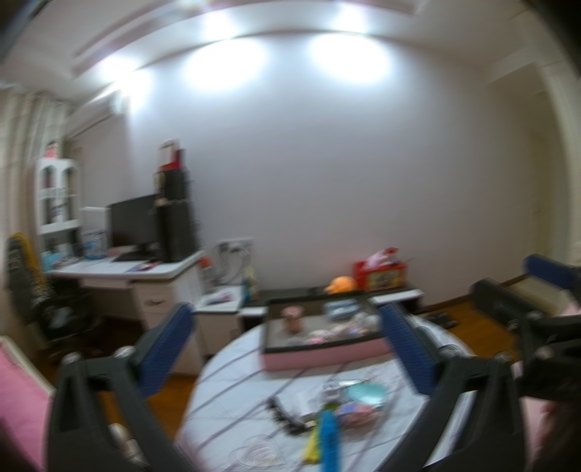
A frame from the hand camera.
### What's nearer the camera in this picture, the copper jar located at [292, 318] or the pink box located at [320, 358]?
The pink box

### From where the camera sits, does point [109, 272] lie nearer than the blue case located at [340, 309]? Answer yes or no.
No

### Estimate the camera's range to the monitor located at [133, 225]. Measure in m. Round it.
~1.4 metres

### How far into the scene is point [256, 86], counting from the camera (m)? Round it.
~1.4 metres

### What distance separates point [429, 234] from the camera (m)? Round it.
~1.5 metres

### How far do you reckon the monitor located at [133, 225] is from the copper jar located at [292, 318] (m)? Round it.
~1.5 metres

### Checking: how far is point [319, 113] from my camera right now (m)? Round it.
~1.4 metres

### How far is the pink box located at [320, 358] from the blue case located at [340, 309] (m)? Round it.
~0.2 metres

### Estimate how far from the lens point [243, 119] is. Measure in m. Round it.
~1.4 metres

